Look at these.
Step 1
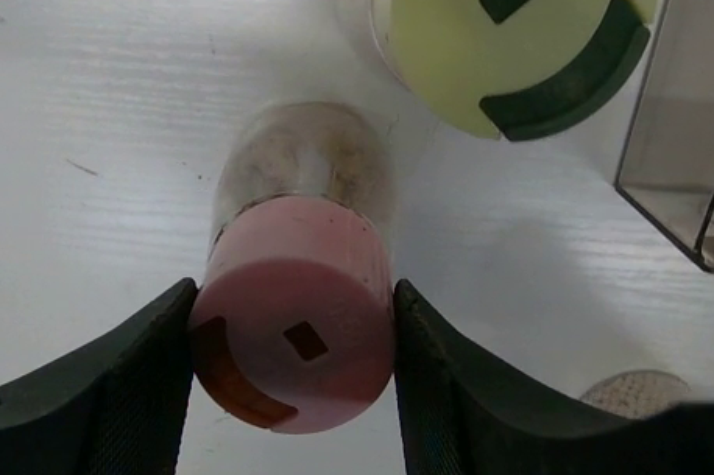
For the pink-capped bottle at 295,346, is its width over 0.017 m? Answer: Yes.
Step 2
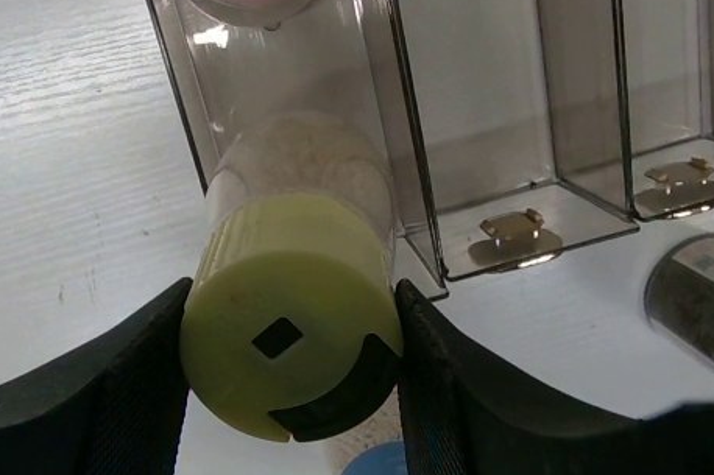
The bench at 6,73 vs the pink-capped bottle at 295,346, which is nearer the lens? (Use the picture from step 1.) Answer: The pink-capped bottle.
